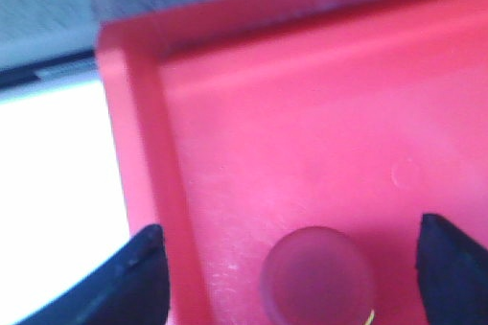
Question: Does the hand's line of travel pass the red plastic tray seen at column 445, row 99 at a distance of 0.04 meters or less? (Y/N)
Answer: N

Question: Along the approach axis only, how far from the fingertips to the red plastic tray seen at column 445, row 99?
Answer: 6 inches

